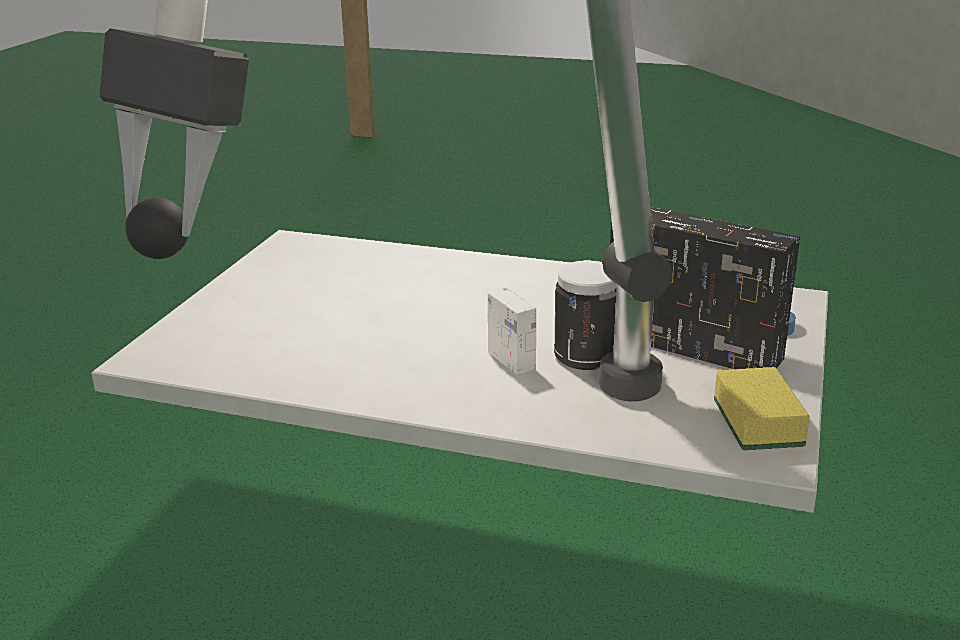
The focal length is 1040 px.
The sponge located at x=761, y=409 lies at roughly 1.13 meters from the camera.
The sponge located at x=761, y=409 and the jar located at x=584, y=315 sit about 0.24 meters from each other.
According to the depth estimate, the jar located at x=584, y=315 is 1.26 meters from the camera.
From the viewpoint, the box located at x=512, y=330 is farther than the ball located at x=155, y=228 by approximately 0.33 meters.
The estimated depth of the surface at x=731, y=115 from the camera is 4.65 meters.
